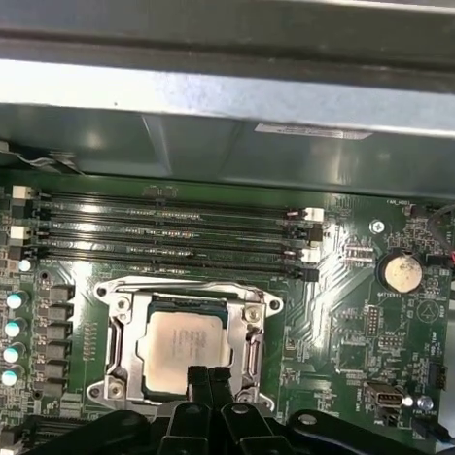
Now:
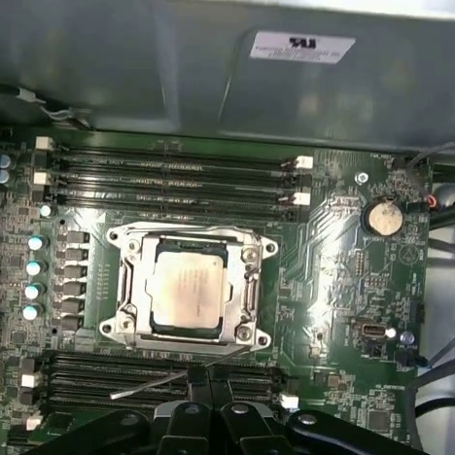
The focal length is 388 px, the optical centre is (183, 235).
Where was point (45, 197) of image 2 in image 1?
[23, 253]
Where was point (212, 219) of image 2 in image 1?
[210, 273]
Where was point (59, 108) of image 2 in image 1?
[38, 156]
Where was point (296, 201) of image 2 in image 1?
[304, 258]
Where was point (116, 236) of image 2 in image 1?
[104, 292]
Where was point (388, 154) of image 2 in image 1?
[406, 199]
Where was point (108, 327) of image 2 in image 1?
[96, 390]
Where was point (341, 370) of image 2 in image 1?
hidden
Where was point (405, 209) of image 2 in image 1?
[425, 262]
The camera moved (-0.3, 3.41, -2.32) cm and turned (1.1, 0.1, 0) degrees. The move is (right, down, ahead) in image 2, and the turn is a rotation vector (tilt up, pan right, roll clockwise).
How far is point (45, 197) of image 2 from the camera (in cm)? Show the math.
Match in image 1: (23, 253)
Lens distortion: small
Without the rotation = (23, 253) rotated by (-1.1, -0.1, 0) degrees = (22, 260)
Shift in y = 260 - 197 = 63 px
Pixels from centre = 260 - 235 = 25 px
Depth = (focal length * move down - pixels from centre * move ahead) / shift = (388 * 3.41 - 25 * (-2.32)) / 63 = (1323.08 - (-58)) / 63 = 1381.08 / 63 = 21.9 cm
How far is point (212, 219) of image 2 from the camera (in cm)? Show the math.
Match in image 1: (210, 273)
Lens distortion: small
Without the rotation = (210, 273) rotated by (-1.1, -0.1, 0) degrees = (209, 281)
Shift in y = 281 - 219 = 62 px
Pixels from centre = 281 - 235 = 46 px
Depth = (focal length * move down - pixels from centre * move ahead) / shift = (388 * 3.41 - 46 * (-2.32)) / 62 = (1323.08 - (-106.72)) / 62 = 1429.8 / 62 = 23.1 cm
